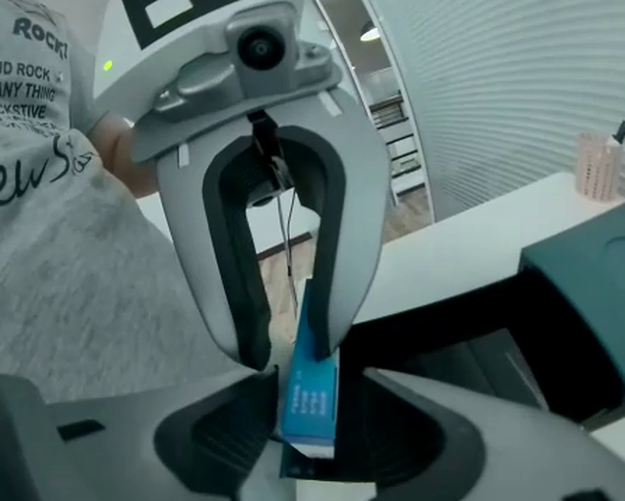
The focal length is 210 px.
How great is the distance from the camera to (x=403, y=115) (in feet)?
5.73

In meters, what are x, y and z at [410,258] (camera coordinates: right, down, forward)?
(0.146, 0.010, 0.295)

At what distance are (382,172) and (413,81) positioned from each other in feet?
3.17

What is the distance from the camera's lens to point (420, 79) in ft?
2.11

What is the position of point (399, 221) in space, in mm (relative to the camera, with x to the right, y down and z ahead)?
(774, -264, 1796)

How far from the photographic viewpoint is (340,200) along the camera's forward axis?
97 mm

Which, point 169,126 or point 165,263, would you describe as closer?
point 169,126

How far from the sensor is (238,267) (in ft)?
0.32

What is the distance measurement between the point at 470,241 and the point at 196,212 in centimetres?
33.0

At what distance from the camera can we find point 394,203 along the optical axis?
2.06 meters

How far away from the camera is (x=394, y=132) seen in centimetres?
179.0

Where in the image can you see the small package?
(306, 393)

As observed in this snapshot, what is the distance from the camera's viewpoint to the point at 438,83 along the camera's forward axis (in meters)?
0.56

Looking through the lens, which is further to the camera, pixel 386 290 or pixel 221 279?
pixel 386 290

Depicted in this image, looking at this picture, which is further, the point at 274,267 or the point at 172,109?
the point at 274,267

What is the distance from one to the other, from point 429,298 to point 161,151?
28.7cm

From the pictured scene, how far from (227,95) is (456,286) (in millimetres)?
286

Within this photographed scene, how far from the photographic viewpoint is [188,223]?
0.10 m
